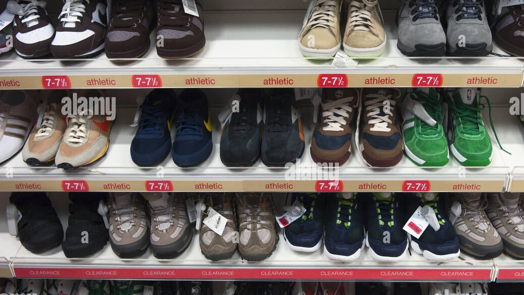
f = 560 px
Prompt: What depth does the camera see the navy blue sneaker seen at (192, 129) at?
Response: Around 1.35 metres

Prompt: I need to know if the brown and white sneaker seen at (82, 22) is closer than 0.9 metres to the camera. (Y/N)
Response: N

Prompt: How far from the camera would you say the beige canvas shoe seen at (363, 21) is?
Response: Around 1.23 metres

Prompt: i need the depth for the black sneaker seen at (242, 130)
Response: Around 1.33 metres

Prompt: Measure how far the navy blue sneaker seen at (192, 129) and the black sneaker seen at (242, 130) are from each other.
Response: Around 0.12 metres

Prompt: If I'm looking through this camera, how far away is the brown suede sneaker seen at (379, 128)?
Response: Around 1.31 metres

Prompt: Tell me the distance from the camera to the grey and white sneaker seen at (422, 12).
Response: Around 1.22 metres

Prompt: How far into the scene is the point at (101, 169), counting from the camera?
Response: Around 1.32 metres

